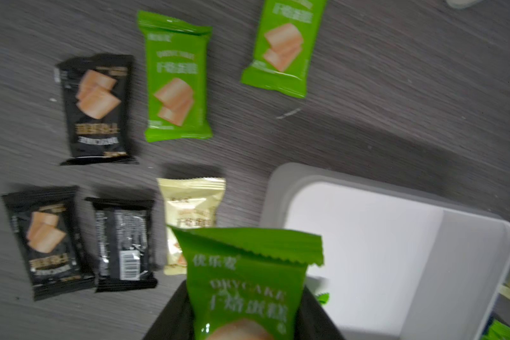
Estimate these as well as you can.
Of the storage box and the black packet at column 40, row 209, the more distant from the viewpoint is the storage box.
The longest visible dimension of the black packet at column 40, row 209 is 8.6 centimetres.
